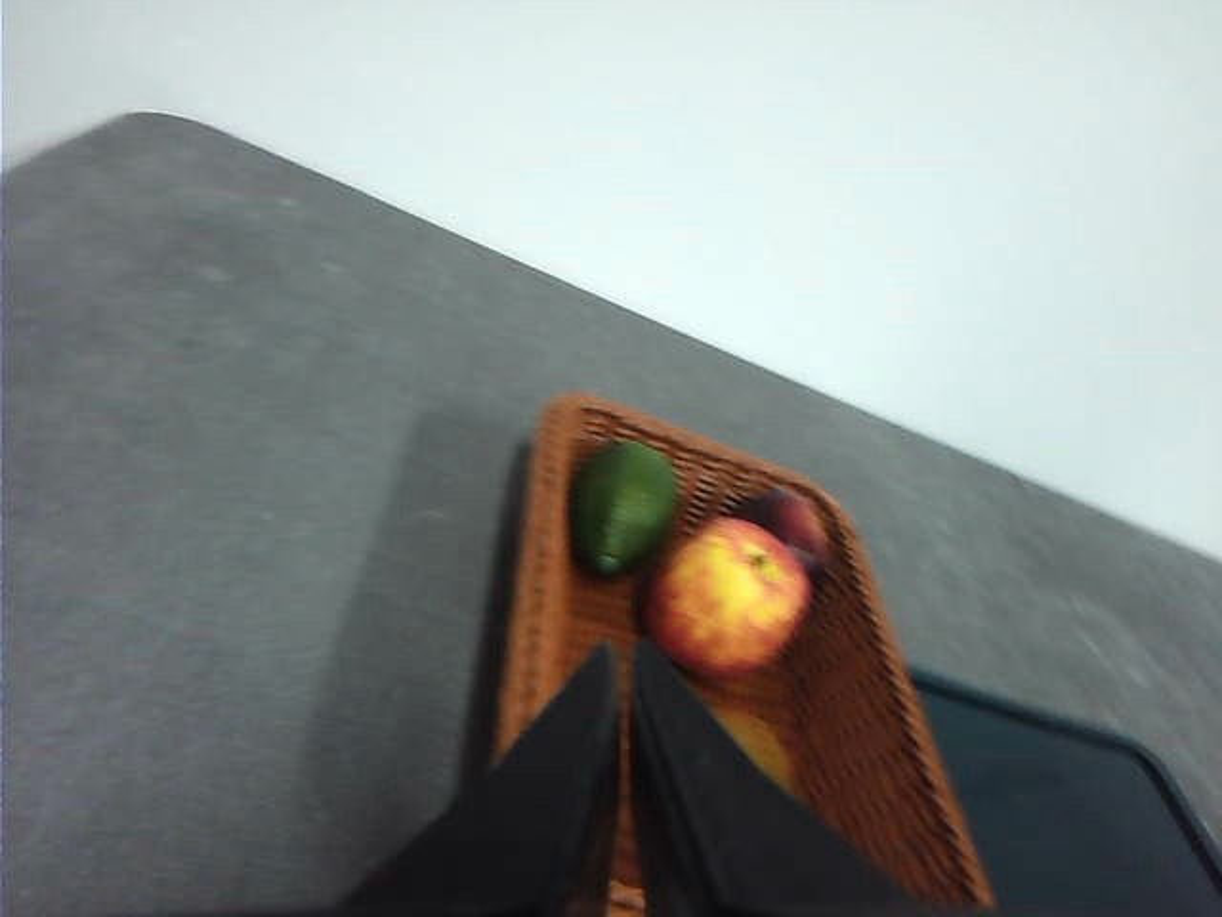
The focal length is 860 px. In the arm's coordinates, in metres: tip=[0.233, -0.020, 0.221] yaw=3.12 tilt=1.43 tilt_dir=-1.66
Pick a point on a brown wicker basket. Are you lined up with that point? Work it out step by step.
Brown wicker basket: at (837, 702)
Where the gripper would land if lowered vertically: below the image
Error right in the image ≈ 0.184 m
Error up in the image ≈ 0.214 m
Image right, in the arm's axes = (cos(yaw), sin(yaw)) = (cos(3.12), sin(3.12)) = (-1.000, 0.022)
Image up, in the arm's axes = (-sin(yaw), cos(yaw)) = (-0.022, -1.000)
Move = error right × image right + error up × image up = 0.184 × (-1.000, 0.022) + 0.214 × (-0.022, -1.000) = (-0.189, -0.210) m
Target = tip + move = (0.233, -0.020) + (-0.189, -0.210) = (0.044, -0.230) m
Length of the move = √((-0.189)² + (-0.210)²) = 0.283 m
Lined up (within 0.02 m)? 0.283 ≥ 0.02, so no
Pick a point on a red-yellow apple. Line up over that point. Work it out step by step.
Red-yellow apple: at (728, 600)
Where the gripper would land if lowered vertically: below the image
Error right in the image ≈ 0.106 m
Error up in the image ≈ 0.209 m
Image right, in the arm's axes = (cos(yaw), sin(yaw)) = (cos(3.12), sin(3.12)) = (-1.000, 0.022)
Image up, in the arm's axes = (-sin(yaw), cos(yaw)) = (-0.022, -1.000)
Move = error right × image right + error up × image up = 0.106 × (-1.000, 0.022) + 0.209 × (-0.022, -1.000) = (-0.111, -0.207) m
Target = tip + move = (0.233, -0.020) + (-0.111, -0.207) = (0.122, -0.227) m
Length of the move = √((-0.111)² + (-0.207)²) = 0.235 m
Lined up to begin with (within 0.02 m)? 0.235 ≥ 0.02, so no
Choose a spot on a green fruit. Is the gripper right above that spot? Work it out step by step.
Green fruit: at (621, 507)
Where the gripper would land if lowered vertically: below the image
Error right in the image ≈ 0.056 m
Error up in the image ≈ 0.261 m
Image right, in the arm's axes = (cos(yaw), sin(yaw)) = (cos(3.12), sin(3.12)) = (-1.000, 0.022)
Image up, in the arm's axes = (-sin(yaw), cos(yaw)) = (-0.022, -1.000)
Move = error right × image right + error up × image up = 0.056 × (-1.000, 0.022) + 0.261 × (-0.022, -1.000) = (-0.062, -0.260) m
Target = tip + move = (0.233, -0.020) + (-0.062, -0.260) = (0.171, -0.280) m
Length of the move = √((-0.062)² + (-0.260)²) = 0.267 m
Lined up (within 0.02 m)? 0.267 ≥ 0.02, so no
